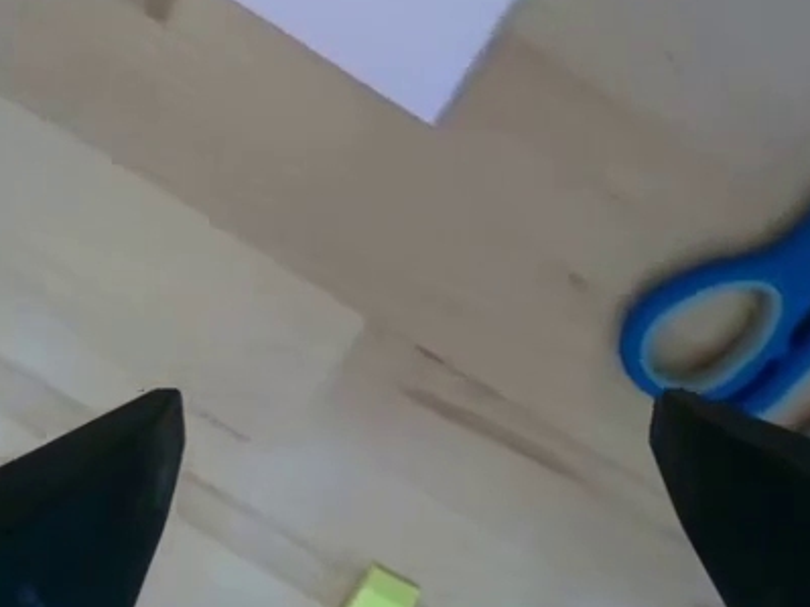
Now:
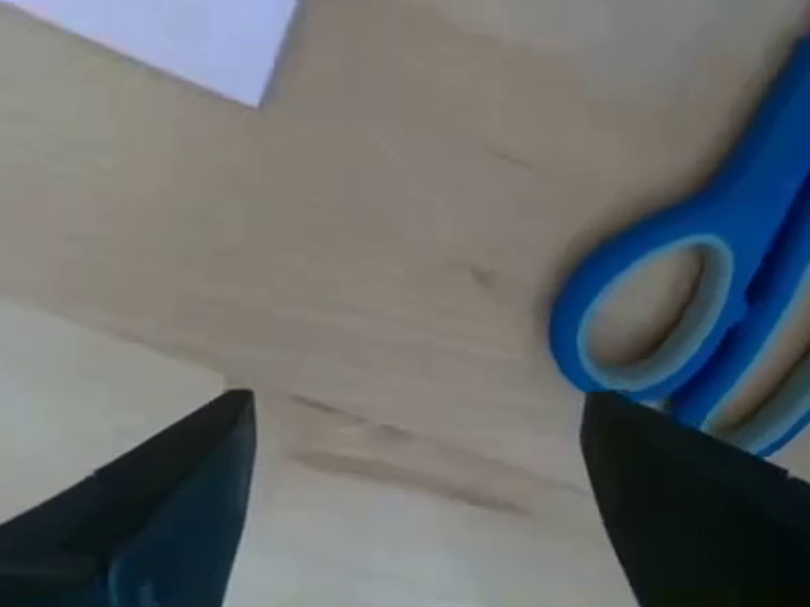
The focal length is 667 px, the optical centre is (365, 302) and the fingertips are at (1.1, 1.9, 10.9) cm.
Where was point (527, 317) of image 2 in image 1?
[607, 320]
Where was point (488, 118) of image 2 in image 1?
[605, 164]
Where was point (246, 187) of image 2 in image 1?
[411, 184]
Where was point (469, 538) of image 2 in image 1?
[530, 492]
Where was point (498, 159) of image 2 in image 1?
[607, 195]
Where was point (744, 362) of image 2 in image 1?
[778, 393]
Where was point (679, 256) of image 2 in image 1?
[741, 296]
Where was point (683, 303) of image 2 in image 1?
[736, 334]
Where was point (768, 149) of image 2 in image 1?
out of view
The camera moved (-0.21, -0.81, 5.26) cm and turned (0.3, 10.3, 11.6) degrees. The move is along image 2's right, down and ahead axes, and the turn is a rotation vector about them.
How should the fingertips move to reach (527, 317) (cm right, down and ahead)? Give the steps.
Same point in image 1: (607, 320)
Lens distortion: small
With the camera's turn undone = (607, 320) rotated by (-0.3, -10.3, -11.6) degrees = (478, 288)
Disparity in x = 478 - 527 = -49 px
Pixels from centre = 478 - 365 = 113 px
Depth = (focal length * move right - pixels from centre * move ahead) / disparity = (667 * (-0.21) - 113 * 5.26) / (-49) = (-140.07 - 594.38) / (-49) = -734.45 / (-49) = 15.0 cm
Right of the camera = (x - centre x) * depth / focal length = (527 - 365) * 15.0 / 667 = 3.6 cm
Down from the camera = (y - centre y) * depth / focal length = (317 - 302) * 15.0 / 667 = 0.3 cm
From the fingertips = (right, down, depth) - fingertips = (3.6, 0.3, 15.0) - (1.1, 1.9, 10.9) = (2.5, -1.6, 4.1) cm
Between the fingers? no
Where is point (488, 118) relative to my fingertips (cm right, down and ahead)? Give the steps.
Same point in image 1: (605, 164)
Lens distortion: small
With the camera's turn undone = (605, 164) rotated by (-0.3, -10.3, -11.6) degrees = (447, 142)
Disparity in x = 447 - 488 = -41 px
Pixels from centre = 447 - 365 = 82 px
Depth = (focal length * move right - pixels from centre * move ahead) / disparity = (667 * (-0.21) - 82 * 5.26) / (-41) = (-140.07 - 431.32) / (-41) = -571.39 / (-41) = 13.9 cm
Right of the camera = (x - centre x) * depth / focal length = (488 - 365) * 13.9 / 667 = 2.6 cm
Down from the camera = (y - centre y) * depth / focal length = (118 - 302) * 13.9 / 667 = -3.8 cm
From the fingertips = (right, down, depth) - fingertips = (2.6, -3.8, 13.9) - (1.1, 1.9, 10.9) = (1.5, -5.7, 3.0) cm
Between the fingers? no
